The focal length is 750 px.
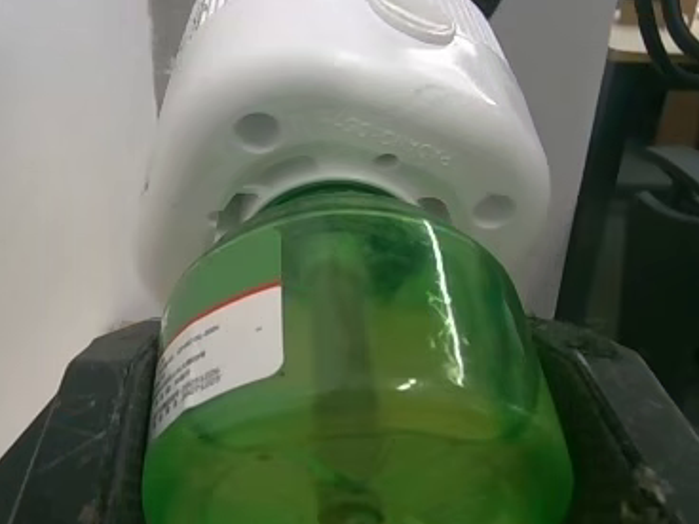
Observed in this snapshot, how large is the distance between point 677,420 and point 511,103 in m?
0.047

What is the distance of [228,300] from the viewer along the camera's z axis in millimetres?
72

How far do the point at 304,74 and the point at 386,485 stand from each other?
0.049 meters

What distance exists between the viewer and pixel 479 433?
0.216 ft

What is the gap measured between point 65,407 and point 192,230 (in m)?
0.030

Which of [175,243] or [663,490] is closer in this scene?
[663,490]

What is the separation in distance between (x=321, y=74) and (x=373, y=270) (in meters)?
0.031

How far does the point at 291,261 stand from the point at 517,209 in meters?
0.033

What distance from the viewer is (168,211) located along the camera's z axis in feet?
0.296

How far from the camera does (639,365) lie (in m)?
0.079

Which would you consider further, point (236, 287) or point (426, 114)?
point (426, 114)

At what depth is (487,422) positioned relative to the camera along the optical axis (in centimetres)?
6.6

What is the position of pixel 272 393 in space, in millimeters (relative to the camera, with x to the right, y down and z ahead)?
(-7, 11, 63)

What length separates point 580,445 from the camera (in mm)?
74

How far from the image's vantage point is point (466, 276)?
7.5 centimetres

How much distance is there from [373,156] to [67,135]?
41.1 centimetres

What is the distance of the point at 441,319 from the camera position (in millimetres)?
70

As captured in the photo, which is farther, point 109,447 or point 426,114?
point 426,114

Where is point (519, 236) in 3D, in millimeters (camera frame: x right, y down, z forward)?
(20, -3, 94)

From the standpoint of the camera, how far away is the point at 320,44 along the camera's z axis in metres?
0.091

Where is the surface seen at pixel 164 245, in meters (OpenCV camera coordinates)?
(-0.024, -0.002, 0.094)
